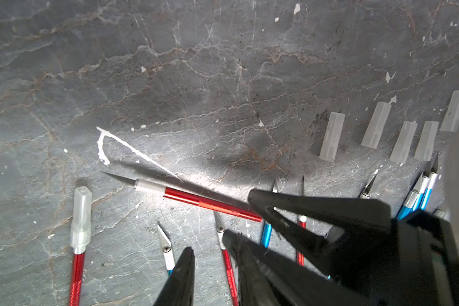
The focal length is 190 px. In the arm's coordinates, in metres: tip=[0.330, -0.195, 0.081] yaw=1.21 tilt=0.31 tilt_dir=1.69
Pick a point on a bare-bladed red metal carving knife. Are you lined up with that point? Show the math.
Bare-bladed red metal carving knife: pixel (197, 199)
Where the gripper would land: (193, 189)
Error right in the image ≈ 0.003 m
Error up in the image ≈ -0.007 m
Image right, in the arm's axes = (cos(yaw), sin(yaw)) = (cos(1.21), sin(1.21)) = (0.353, 0.936)
Image up, in the arm's axes = (-sin(yaw), cos(yaw)) = (-0.936, 0.353)
Move = error right * image right + error up * image up = 0.003 * (0.353, 0.936) + (-0.007) * (-0.936, 0.353) = (0.008, 0.000) m
Goal = tip + move = (0.330, -0.195) + (0.008, 0.000) = (0.338, -0.195) m
Length of the move = sqrt(0.008^2 + 0.000^2) = 0.008 m
Lined up (within 0.02 m)? 0.008 < 0.02, so yes
